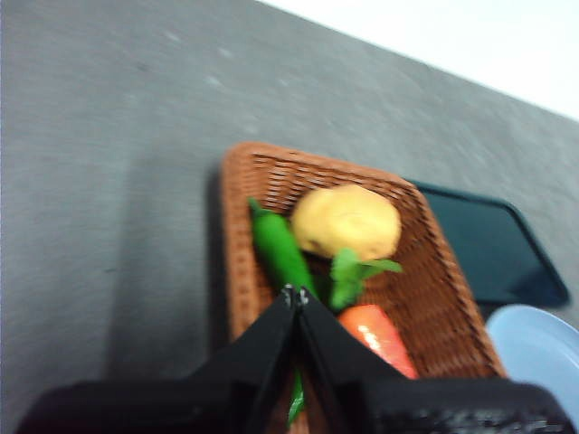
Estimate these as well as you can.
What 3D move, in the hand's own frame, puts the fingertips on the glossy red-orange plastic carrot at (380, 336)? right: 5.7 cm, down: 10.3 cm, forward: 12.0 cm
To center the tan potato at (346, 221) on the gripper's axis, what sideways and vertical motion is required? right: 3.8 cm, down: 3.9 cm
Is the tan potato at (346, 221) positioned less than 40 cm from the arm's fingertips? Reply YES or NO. YES
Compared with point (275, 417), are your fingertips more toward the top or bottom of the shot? top
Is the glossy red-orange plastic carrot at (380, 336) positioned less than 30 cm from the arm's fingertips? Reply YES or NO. YES
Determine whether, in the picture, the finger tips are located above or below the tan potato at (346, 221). below
